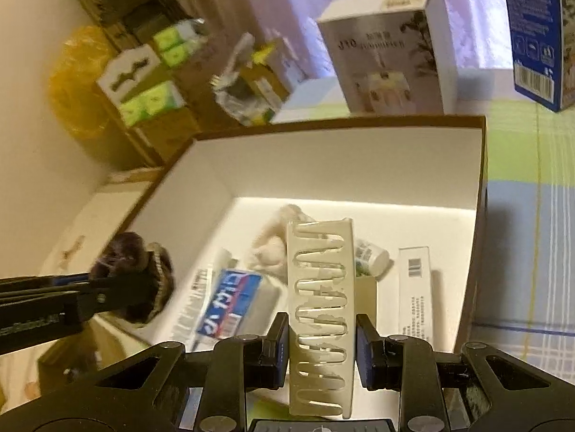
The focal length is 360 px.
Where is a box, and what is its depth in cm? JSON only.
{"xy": [573, 63], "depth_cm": 34.6}
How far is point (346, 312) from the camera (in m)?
0.126
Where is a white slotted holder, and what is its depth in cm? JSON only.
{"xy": [320, 248], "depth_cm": 12.8}
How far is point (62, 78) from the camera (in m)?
1.036
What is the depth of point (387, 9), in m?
0.323
